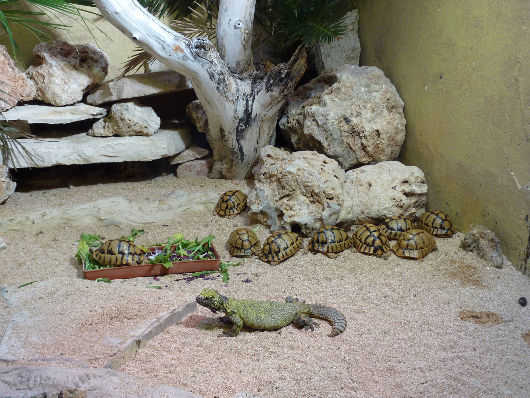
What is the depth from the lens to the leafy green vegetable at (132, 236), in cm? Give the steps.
Edges: (121, 237), (144, 231)
Real size across the line of sight ≈ 6.5 cm
Size in pixels = √((144 − 121)² + (237 − 231)²) = 24 px
Focal length ≈ 640 px
Depth = focal length × real size / size in pixels = 640 × 6.5 / 24 = 173.3 cm
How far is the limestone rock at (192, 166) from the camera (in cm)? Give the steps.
Edges: (176, 172), (213, 163)
Real size across the line of sight ≈ 14.3 cm
Size in pixels = √((213 − 176)² + (172 − 163)²) = 38 px
Depth = focal length × real size / size in pixels = 640 × 14.3 / 38 = 240.8 cm
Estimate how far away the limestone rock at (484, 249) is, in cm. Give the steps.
Edges: (461, 241), (502, 264)
Real size across the line of sight ≈ 11.6 cm
Size in pixels = √((502 − 461)² + (264 − 241)²) = 47 px
Depth = focal length × real size / size in pixels = 640 × 11.6 / 47 = 158.0 cm
